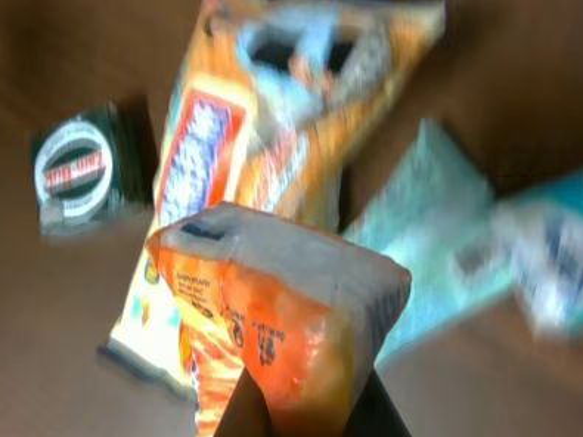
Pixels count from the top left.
1. Which has more distance from the camera: the point at 316,362 or the point at 202,132?
Options: the point at 316,362 | the point at 202,132
the point at 202,132
2. Which has more distance from the camera: the point at 363,241 or the point at 284,422?
Options: the point at 363,241 | the point at 284,422
the point at 363,241
3. Which has more distance from the camera: the point at 328,337 or the point at 533,3?
Options: the point at 328,337 | the point at 533,3
the point at 533,3
4. Guess how far the point at 363,377 is from the lens.
Options: 2.9 inches | 1.7 inches
2.9 inches
5. Straight-line distance, the point at 363,241 to the point at 316,362?
Options: 5.3 inches | 8.3 inches
5.3 inches
6. Could you work out the distance between the point at 328,337 and the point at 284,422, in inches?
0.6 inches.
